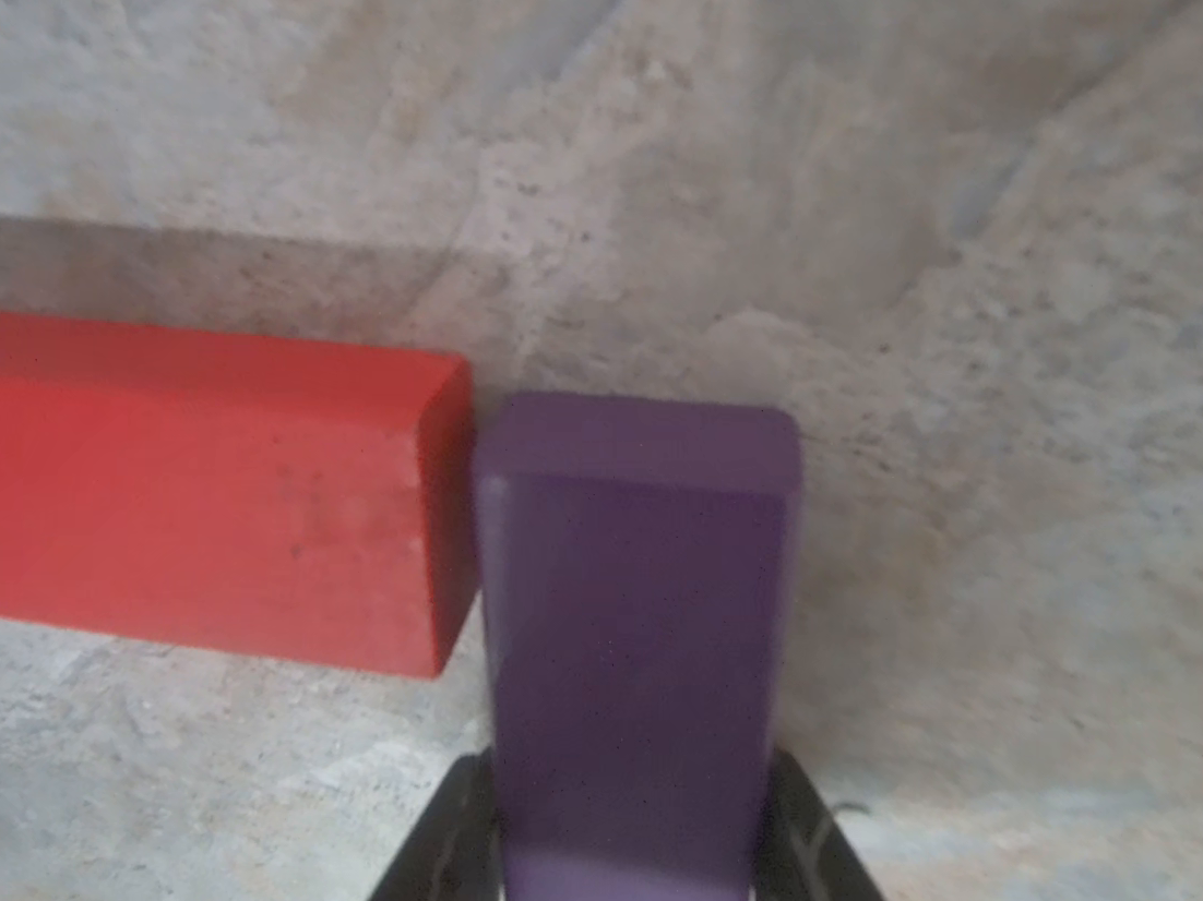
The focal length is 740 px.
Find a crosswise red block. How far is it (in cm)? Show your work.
Location: (161, 483)
Edges: (140, 637), (169, 328)
Size in the image = sqrt((169 - 140)^2 + (637 - 328)^2) = 310 px
True size ≈ 3.2 cm
Depth = focal length * true size / size in the image = 740 * 3.2 / 310 = 7.6 cm
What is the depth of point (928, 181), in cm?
6.7
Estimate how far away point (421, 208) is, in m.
0.07
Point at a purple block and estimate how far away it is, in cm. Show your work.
Location: (655, 647)
Edges: (489, 657), (774, 681)
Size in the image = sqrt((774 - 489)^2 + (681 - 657)^2) = 286 px
True size ≈ 2.9 cm
Depth = focal length * true size / size in the image = 740 * 2.9 / 286 = 7.5 cm
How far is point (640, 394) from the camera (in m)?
0.08
